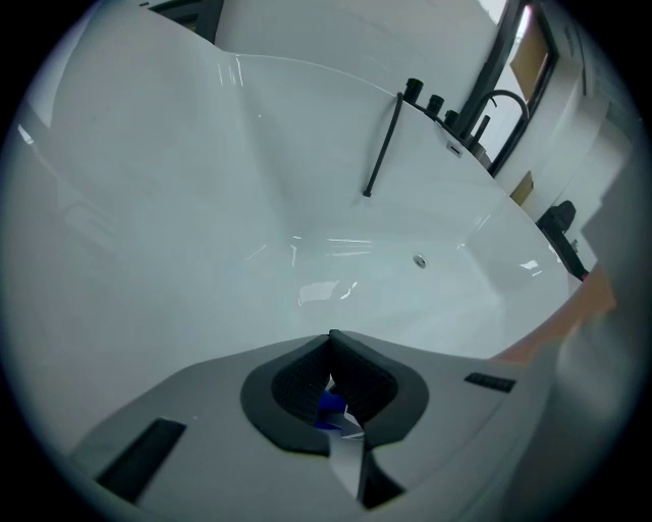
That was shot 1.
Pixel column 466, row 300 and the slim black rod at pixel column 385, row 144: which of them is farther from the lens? pixel column 466, row 300
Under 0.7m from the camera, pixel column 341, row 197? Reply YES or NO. YES.
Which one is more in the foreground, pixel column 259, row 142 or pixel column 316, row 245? pixel column 259, row 142
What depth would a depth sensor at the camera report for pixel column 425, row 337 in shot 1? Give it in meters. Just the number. 0.399
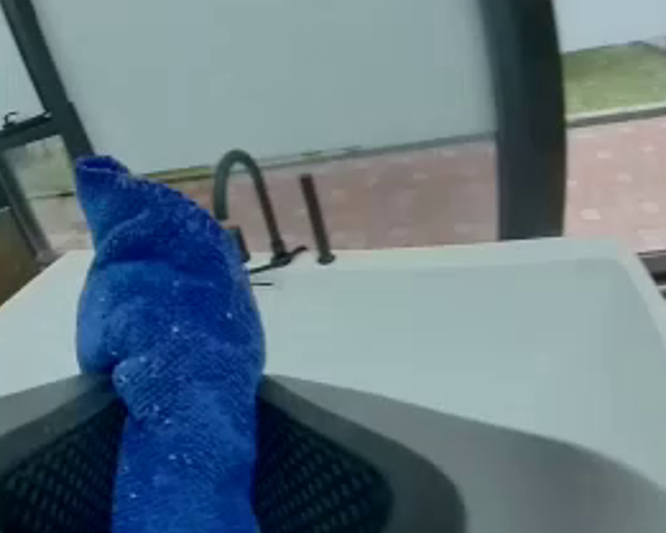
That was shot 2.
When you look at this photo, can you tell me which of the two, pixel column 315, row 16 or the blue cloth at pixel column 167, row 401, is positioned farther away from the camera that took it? pixel column 315, row 16
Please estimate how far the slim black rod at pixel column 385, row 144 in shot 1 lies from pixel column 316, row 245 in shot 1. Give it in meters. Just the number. 0.339
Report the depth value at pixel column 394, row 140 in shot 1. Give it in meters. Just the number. 0.335
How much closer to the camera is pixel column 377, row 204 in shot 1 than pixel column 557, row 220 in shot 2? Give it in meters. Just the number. 0.780
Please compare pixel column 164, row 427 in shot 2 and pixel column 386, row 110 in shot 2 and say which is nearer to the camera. pixel column 164, row 427 in shot 2
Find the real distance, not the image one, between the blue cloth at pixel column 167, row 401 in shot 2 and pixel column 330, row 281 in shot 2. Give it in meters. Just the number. 0.731
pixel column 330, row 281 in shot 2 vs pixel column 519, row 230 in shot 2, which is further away pixel column 519, row 230 in shot 2
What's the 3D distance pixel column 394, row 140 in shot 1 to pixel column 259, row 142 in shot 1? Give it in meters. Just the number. 0.343
